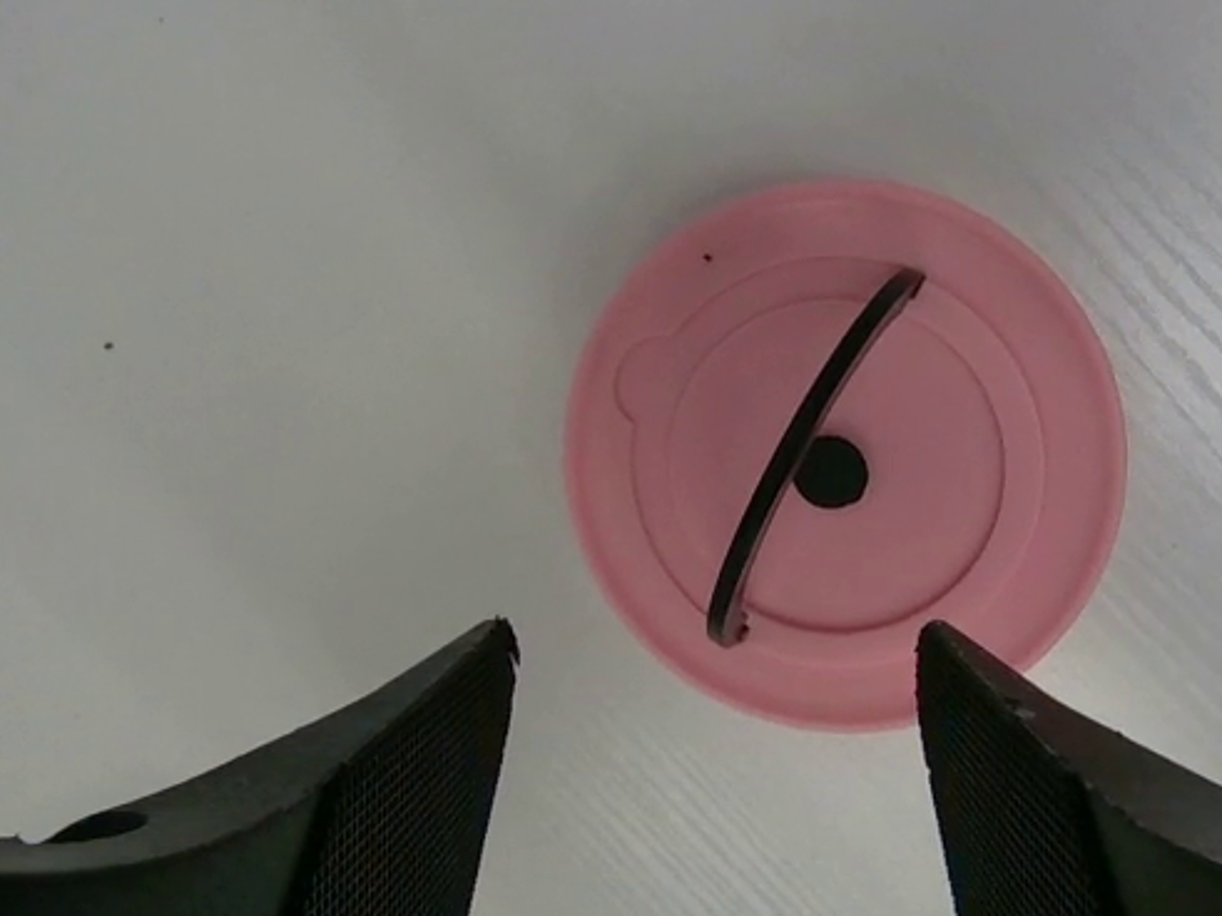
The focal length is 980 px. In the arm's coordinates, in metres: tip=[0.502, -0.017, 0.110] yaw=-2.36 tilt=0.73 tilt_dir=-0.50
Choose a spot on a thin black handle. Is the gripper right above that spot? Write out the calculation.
Thin black handle: at (727, 626)
Going straight down, the gripper lands at: (795, 531)
Offset right in the picture ≈ -0.010 m
Offset up in the picture ≈ -0.016 m
Picture right, in the arm's axes = (cos(yaw), sin(yaw)) = (cos(-2.36), sin(-2.36)) = (-0.710, -0.704)
Picture up, in the arm's axes = (-sin(yaw), cos(yaw)) = (0.704, -0.710)
Move = offset right · picture right + offset up · picture up = -0.010 · (-0.710, -0.704) + (-0.016) · (0.704, -0.710) = (-0.004, 0.018) m
Target = tip + move = (0.502, -0.017) + (-0.004, 0.018) = (0.498, 0.001) m
Length of the move = √((-0.004)² + 0.018²) = 0.018 m
Lined up (within 0.02 m)? 0.018 < 0.02, so yes
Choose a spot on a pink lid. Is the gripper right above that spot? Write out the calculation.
Pink lid: at (956, 494)
Going straight down, the gripper lands at: (795, 531)
Offset right in the picture ≈ 0.035 m
Offset up in the picture ≈ 0.010 m
Picture right, in the arm's axes = (cos(yaw), sin(yaw)) = (cos(-2.36), sin(-2.36)) = (-0.710, -0.704)
Picture up, in the arm's axes = (-sin(yaw), cos(yaw)) = (0.704, -0.710)
Move = offset right · picture right + offset up · picture up = 0.035 · (-0.710, -0.704) + 0.010 · (0.704, -0.710) = (-0.018, -0.032) m
Target = tip + move = (0.502, -0.017) + (-0.018, -0.032) = (0.484, -0.049) m
Length of the move = √((-0.018)² + (-0.032)²) = 0.037 m
Lined up (within 0.02 m)? 0.037 ≥ 0.02, so no
